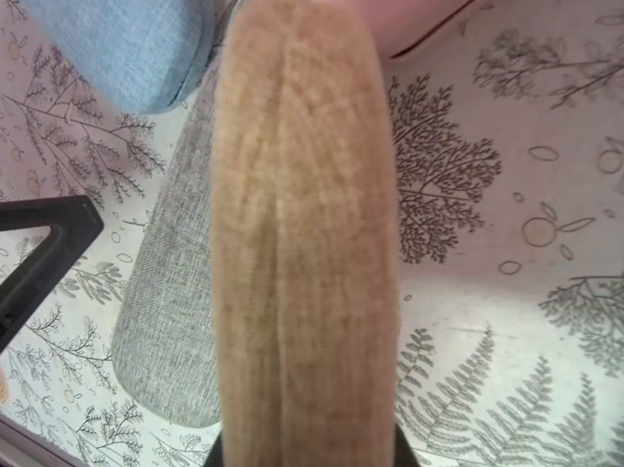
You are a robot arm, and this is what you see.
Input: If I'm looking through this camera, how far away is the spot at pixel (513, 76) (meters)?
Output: 0.123 m
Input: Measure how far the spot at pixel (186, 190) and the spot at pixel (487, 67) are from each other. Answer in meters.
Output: 0.105 m
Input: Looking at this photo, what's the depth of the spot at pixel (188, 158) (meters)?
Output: 0.130 m
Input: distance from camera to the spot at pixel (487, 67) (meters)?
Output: 0.125 m
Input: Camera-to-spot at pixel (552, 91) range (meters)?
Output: 0.120 m
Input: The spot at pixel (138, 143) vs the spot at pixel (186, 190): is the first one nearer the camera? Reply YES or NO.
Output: NO
